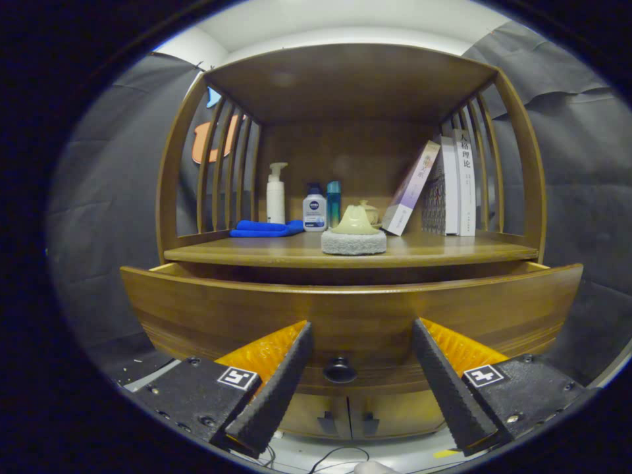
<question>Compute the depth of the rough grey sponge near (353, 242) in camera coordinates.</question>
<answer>Roughly 220 mm from the viewpoint.</answer>
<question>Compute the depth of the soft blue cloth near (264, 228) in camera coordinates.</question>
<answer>Roughly 456 mm from the viewpoint.</answer>
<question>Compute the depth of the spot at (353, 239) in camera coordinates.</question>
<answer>Roughly 221 mm from the viewpoint.</answer>
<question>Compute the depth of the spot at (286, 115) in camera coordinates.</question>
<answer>Roughly 507 mm from the viewpoint.</answer>
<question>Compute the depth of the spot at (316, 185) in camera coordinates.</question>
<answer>Roughly 542 mm from the viewpoint.</answer>
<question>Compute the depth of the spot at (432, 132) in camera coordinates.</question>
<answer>Roughly 484 mm from the viewpoint.</answer>
